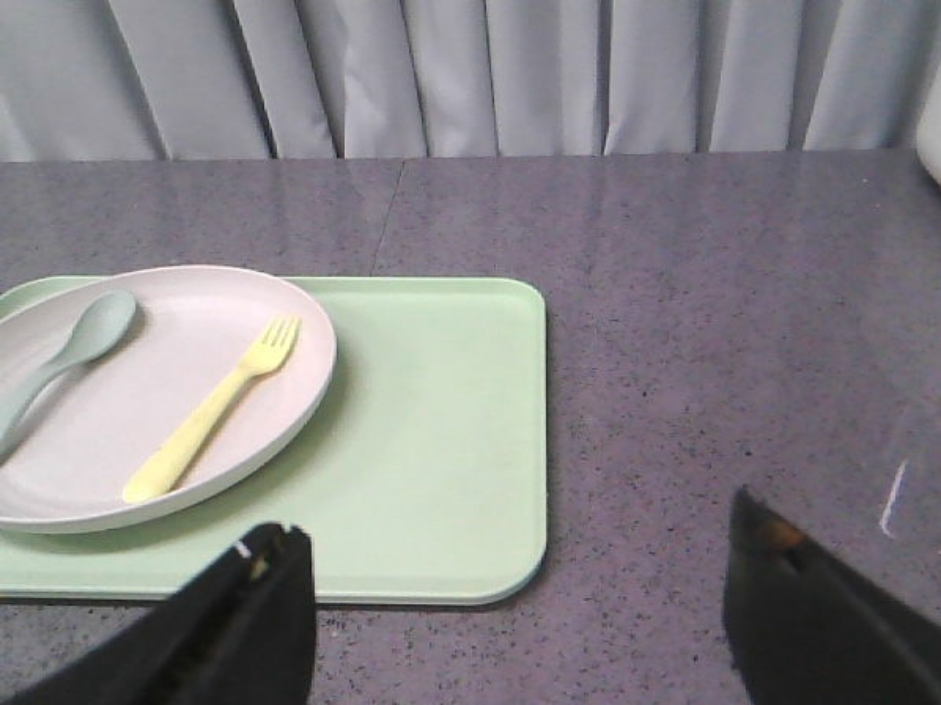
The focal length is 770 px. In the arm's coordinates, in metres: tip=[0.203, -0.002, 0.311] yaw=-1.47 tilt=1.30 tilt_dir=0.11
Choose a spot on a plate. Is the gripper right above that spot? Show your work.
Plate: at (106, 416)
Where the gripper would land: below the image
Error right in the image ≈ -0.241 m
Error up in the image ≈ 0.272 m
Image right, in the arm's axes = (cos(yaw), sin(yaw)) = (cos(-1.47), sin(-1.47)) = (0.101, -0.995)
Image up, in the arm's axes = (-sin(yaw), cos(yaw)) = (0.995, 0.101)
Move = error right × image right + error up × image up = -0.241 × (0.101, -0.995) + 0.272 × (0.995, 0.101) = (0.246, 0.267) m
Target = tip + move = (0.203, -0.002) + (0.246, 0.267) = (0.449, 0.265) m
Length of the move = √(0.246² + 0.267²) = 0.363 m
Lined up (within 0.02 m)? 0.363 ≥ 0.02, so no
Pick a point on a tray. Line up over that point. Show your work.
Tray: at (411, 479)
Where the gripper would land: below the image
Error right in the image ≈ -0.061 m
Error up in the image ≈ 0.219 m
Image right, in the arm's axes = (cos(yaw), sin(yaw)) = (cos(-1.47), sin(-1.47)) = (0.101, -0.995)
Image up, in the arm's axes = (-sin(yaw), cos(yaw)) = (0.995, 0.101)
Move = error right × image right + error up × image up = -0.061 × (0.101, -0.995) + 0.219 × (0.995, 0.101) = (0.212, 0.083) m
Target = tip + move = (0.203, -0.002) + (0.212, 0.083) = (0.415, 0.081) m
Length of the move = √(0.212² + 0.083²) = 0.228 m
Lined up before moving (within 0.02 m)? 0.228 ≥ 0.02, so no
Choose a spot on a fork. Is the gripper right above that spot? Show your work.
Fork: at (263, 358)
Where the gripper would land: below the image
Error right in the image ≈ -0.163 m
Error up in the image ≈ 0.323 m
Image right, in the arm's axes = (cos(yaw), sin(yaw)) = (cos(-1.47), sin(-1.47)) = (0.101, -0.995)
Image up, in the arm's axes = (-sin(yaw), cos(yaw)) = (0.995, 0.101)
Move = error right × image right + error up × image up = -0.163 × (0.101, -0.995) + 0.323 × (0.995, 0.101) = (0.305, 0.195) m
Target = tip + move = (0.203, -0.002) + (0.305, 0.195) = (0.508, 0.193) m
Length of the move = √(0.305² + 0.195²) = 0.362 m
Lined up (within 0.02 m)? 0.362 ≥ 0.02, so no
